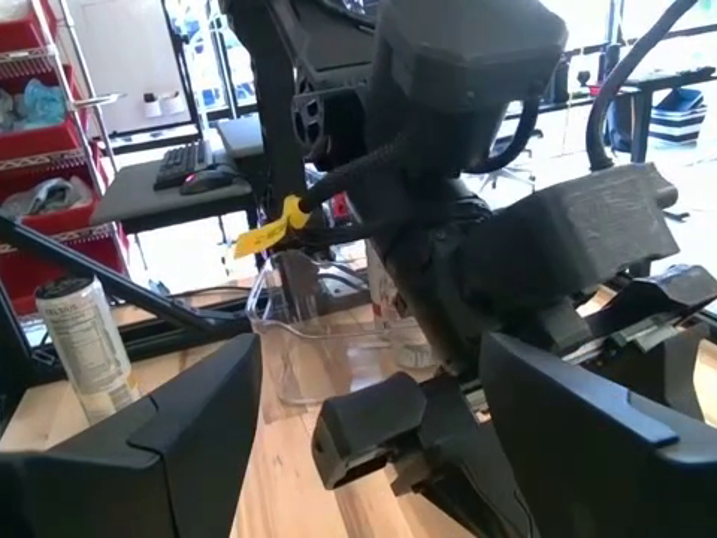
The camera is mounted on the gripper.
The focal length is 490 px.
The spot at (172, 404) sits 7 cm from the camera.
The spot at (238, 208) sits 108 cm from the camera.
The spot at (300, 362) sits 55 cm from the camera.
